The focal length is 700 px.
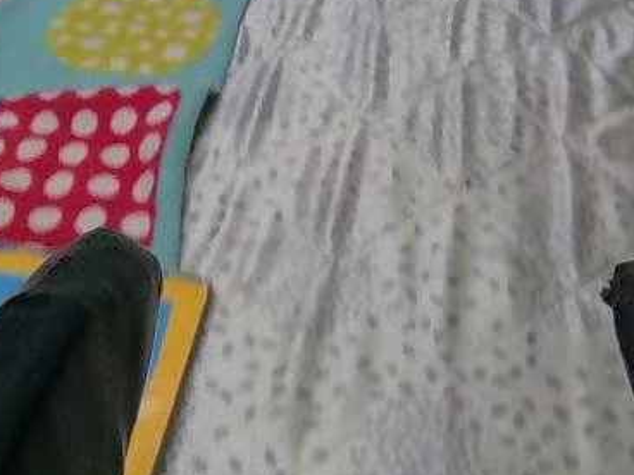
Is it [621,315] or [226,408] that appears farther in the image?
[226,408]

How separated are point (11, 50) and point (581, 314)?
446 millimetres

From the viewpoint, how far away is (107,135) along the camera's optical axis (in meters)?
0.47

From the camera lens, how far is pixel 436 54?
55.7 centimetres

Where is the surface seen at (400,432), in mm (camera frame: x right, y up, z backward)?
(41, -97, -347)

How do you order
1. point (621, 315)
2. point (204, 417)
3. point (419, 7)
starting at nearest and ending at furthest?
point (621, 315)
point (204, 417)
point (419, 7)

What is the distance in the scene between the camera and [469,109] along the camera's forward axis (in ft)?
1.69

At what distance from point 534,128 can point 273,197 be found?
0.20 meters

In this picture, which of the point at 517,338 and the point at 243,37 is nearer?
the point at 517,338

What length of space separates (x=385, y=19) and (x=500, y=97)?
0.13 metres

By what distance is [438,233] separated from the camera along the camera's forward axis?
0.43 m

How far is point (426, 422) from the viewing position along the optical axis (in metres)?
0.35

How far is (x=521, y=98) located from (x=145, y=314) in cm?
47.8

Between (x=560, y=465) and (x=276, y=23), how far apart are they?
40.3 centimetres

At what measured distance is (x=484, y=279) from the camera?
0.41m

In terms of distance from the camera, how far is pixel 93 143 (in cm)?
46.7

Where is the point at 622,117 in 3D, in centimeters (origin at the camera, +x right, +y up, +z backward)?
(22.6, 8.8, -51.5)

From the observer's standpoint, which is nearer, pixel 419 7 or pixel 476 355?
pixel 476 355

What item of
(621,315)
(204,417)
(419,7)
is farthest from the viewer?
(419,7)

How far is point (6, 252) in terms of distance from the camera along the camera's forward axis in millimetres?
400

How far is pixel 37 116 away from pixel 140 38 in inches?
4.37

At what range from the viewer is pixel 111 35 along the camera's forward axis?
0.55 metres

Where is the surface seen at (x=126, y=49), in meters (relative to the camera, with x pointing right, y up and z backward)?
(-0.145, 0.144, -0.541)
